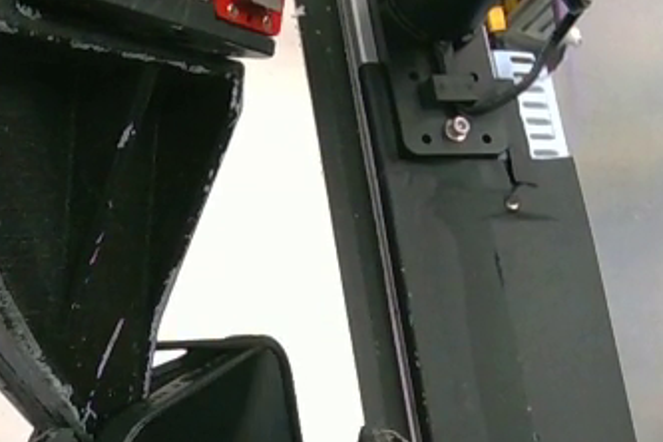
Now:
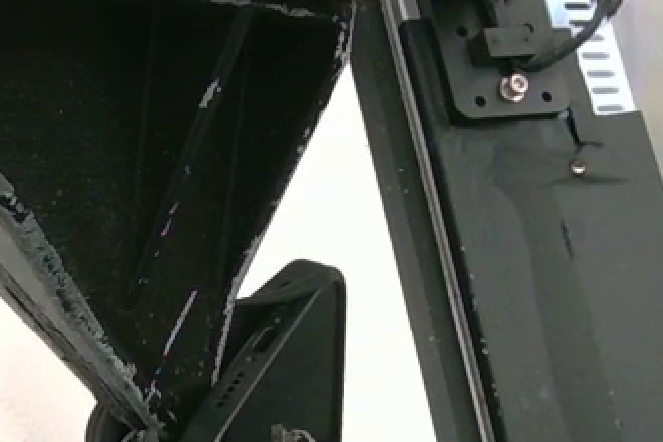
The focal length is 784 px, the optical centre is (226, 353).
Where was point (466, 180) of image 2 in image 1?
[410, 208]
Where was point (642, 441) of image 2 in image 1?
out of view
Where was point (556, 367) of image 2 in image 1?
[482, 382]
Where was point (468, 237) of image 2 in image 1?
[409, 260]
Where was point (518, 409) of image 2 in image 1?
[445, 417]
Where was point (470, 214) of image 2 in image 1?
[412, 239]
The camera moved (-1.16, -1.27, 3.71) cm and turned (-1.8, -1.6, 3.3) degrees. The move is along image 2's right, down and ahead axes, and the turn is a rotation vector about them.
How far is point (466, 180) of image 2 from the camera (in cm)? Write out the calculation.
Same point in image 1: (410, 208)
Lens distortion: small
Without the rotation = (410, 208) rotated by (1.8, 1.6, -3.3) degrees = (425, 170)
Shift in x = 425 - 466 = -41 px
Pixels from centre = 425 - 226 = 199 px
Depth = (focal length * move right - pixels from centre * move ahead) / shift = (784 * (-1.16) - 199 * 3.71) / (-41) = (-909.44 - 738.29) / (-41) = -1647.73 / (-41) = 40.2 cm
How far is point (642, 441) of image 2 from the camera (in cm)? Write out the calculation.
Same point in image 1: out of view, so can't triangulate
Depth by eye ~ 38.5 cm
